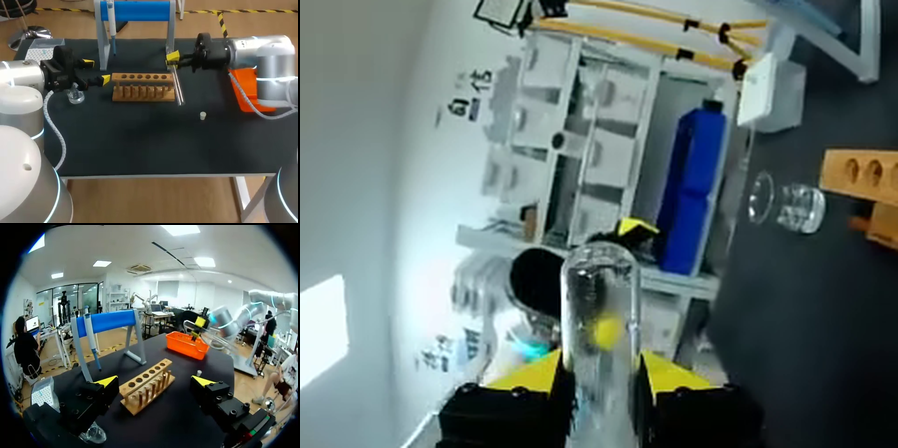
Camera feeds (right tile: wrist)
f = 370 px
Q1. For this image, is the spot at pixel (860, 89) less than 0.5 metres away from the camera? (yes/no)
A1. Yes.

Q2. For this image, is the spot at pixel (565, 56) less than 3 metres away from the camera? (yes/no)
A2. Yes.

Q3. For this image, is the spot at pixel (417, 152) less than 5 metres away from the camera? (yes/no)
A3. Yes.

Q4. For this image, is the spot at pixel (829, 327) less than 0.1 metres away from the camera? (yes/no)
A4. No.

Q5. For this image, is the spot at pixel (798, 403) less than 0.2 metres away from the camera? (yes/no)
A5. No.

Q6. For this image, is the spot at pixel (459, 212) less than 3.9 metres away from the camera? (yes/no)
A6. Yes.

